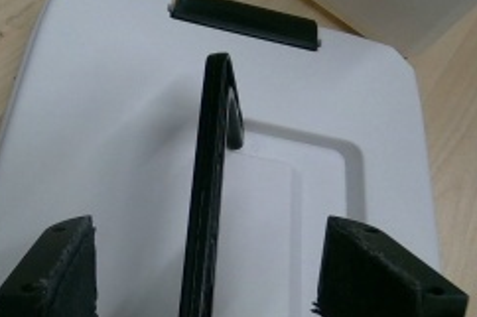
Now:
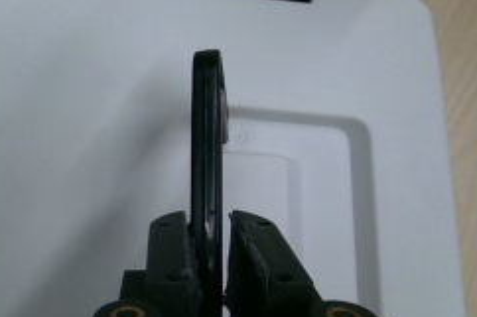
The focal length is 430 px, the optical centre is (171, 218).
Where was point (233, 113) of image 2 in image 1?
[247, 125]
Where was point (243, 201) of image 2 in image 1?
[252, 194]
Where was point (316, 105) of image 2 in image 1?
[318, 128]
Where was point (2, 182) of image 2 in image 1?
[50, 154]
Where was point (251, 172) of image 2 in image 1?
[260, 174]
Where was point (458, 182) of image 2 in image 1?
[441, 217]
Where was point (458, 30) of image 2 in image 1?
[439, 96]
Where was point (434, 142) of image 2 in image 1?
[418, 170]
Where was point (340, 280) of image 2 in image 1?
hidden
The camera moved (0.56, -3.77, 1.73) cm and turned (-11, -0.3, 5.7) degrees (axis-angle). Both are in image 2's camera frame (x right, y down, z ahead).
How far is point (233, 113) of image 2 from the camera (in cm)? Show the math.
Same point in image 1: (247, 125)
Lens distortion: small
Corrected for the turn = (247, 125) rotated by (11, 0.3, -5.7) degrees = (240, 26)
Disparity in y = 26 - 113 = -87 px
Pixels from centre = 26 - 218 = -192 px
Depth = (focal length * move down - pixels from centre * move ahead) / disparity = (430 * (-3.77) - (-192) * 1.73) / (-87) = (-1621.1 - (-332.16)) / (-87) = -1288.94 / (-87) = 14.8 cm
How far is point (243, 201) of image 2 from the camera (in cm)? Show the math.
Same point in image 1: (252, 194)
Lens distortion: small
Corrected for the turn = (252, 194) rotated by (11, 0.3, -5.7) degrees = (250, 101)
Disparity in y = 101 - 201 = -100 px
Pixels from centre = 101 - 218 = -117 px
Depth = (focal length * move down - pixels from centre * move ahead) / disparity = (430 * (-3.77) - (-117) * 1.73) / (-100) = (-1621.1 - (-202.41)) / (-100) = -1418.69 / (-100) = 14.2 cm
